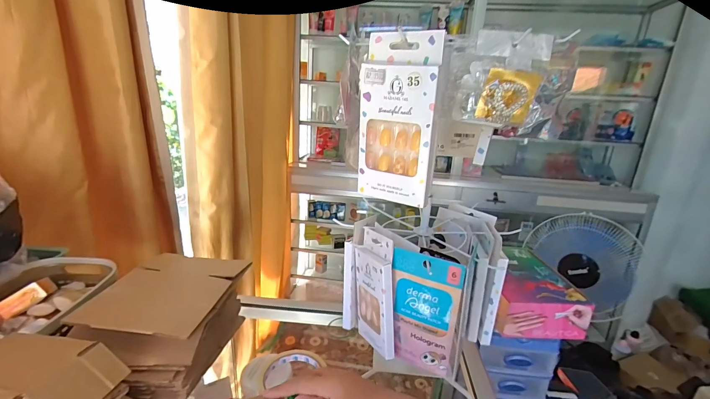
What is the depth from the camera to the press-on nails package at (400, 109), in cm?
28.8
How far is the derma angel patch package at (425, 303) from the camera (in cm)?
37.7
